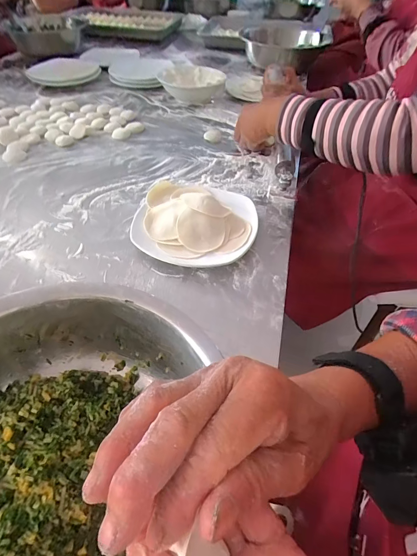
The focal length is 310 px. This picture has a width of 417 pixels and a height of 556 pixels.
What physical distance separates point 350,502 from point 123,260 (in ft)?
1.192

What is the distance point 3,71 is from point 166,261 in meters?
1.040

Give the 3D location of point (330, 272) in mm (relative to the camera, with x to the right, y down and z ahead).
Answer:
(250, -11, 638)

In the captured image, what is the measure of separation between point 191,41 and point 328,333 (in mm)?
1512

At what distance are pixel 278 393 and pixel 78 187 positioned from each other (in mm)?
540

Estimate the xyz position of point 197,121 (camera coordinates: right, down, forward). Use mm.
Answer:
(-27, -381, 758)

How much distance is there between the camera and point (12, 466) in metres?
0.237

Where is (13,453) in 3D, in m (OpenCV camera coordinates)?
(-0.151, 0.136, 0.242)

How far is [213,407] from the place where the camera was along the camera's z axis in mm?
140

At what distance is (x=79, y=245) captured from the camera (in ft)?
1.495

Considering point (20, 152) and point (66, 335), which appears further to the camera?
point (20, 152)

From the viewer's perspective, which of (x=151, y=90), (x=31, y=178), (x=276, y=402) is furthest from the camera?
(x=151, y=90)

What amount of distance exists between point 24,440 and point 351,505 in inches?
10.67

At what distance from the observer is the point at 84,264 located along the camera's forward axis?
0.427 m

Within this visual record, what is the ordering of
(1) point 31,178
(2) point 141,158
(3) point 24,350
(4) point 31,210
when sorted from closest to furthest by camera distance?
1. (3) point 24,350
2. (4) point 31,210
3. (1) point 31,178
4. (2) point 141,158

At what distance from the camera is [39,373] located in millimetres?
316

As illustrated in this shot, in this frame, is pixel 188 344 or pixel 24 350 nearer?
pixel 188 344

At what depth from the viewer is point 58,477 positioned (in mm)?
238

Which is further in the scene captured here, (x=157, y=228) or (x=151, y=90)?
(x=151, y=90)

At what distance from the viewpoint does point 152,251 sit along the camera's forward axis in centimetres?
42.4

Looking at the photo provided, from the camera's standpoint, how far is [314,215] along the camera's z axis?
0.657m

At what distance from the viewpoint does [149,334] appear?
30.0 centimetres

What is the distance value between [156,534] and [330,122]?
481 millimetres
